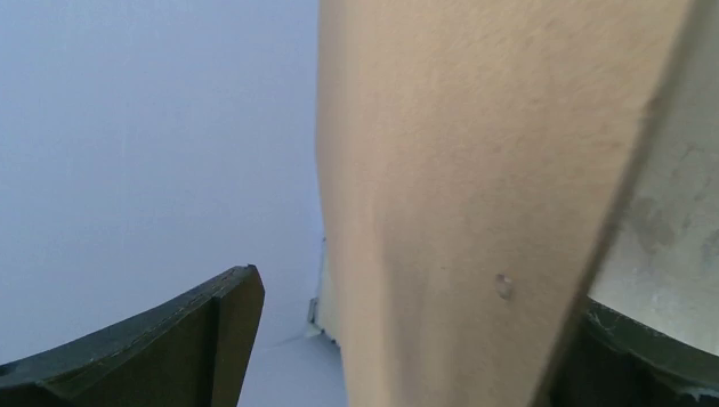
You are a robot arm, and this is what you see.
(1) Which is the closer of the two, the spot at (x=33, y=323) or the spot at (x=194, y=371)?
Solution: That would be the spot at (x=194, y=371).
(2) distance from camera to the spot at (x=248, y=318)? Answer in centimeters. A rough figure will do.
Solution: Close to 14 centimeters.
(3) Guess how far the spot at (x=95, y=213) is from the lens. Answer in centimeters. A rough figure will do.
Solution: Roughly 54 centimeters from the viewpoint.
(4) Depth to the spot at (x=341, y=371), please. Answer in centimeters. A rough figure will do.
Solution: Depth: 66 centimeters.
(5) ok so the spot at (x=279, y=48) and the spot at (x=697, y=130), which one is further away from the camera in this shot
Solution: The spot at (x=279, y=48) is more distant.
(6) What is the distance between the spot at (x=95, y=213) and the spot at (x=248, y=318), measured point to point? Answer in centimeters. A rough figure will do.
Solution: That's roughly 47 centimeters.
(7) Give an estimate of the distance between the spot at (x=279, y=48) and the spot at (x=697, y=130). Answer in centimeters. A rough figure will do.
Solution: 46 centimeters or so.
